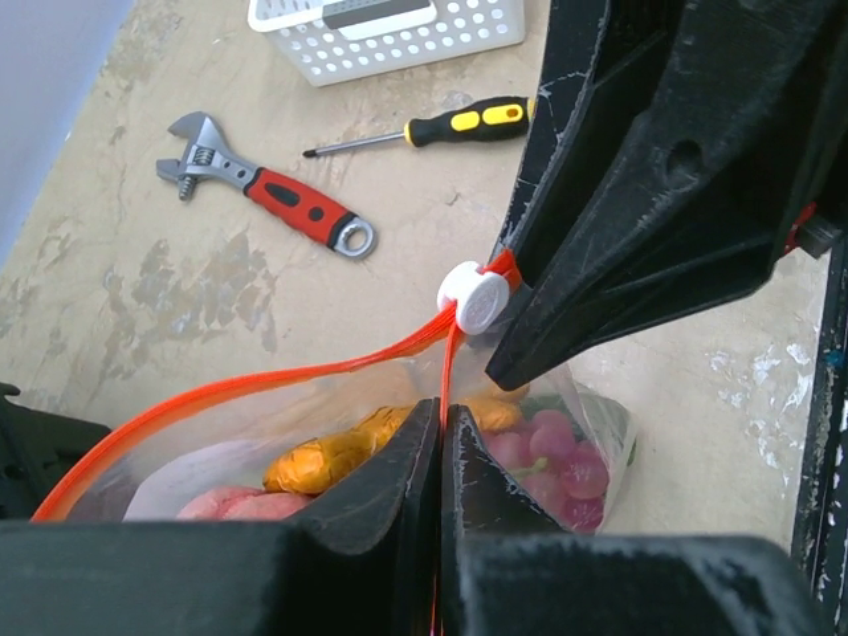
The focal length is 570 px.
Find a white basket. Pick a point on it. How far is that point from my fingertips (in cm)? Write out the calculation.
Where the fingertips would meet: at (445, 415), depth ≈ 14.8 cm
White basket: at (436, 32), depth ≈ 44.2 cm
Forward = object depth - fingertip depth = 44.2 - 14.8 = 29.4 cm
Right of the fingertips ≈ -2.2 cm
Down from the fingertips ≈ -24.8 cm
Distance = sqrt(forward^2 + right^2 + down^2) = sqrt(29.4^2 + (-2.2)^2 + (-24.8)^2) = 38.5 cm
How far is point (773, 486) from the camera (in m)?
0.32
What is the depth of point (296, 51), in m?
0.46
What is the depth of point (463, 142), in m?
0.45
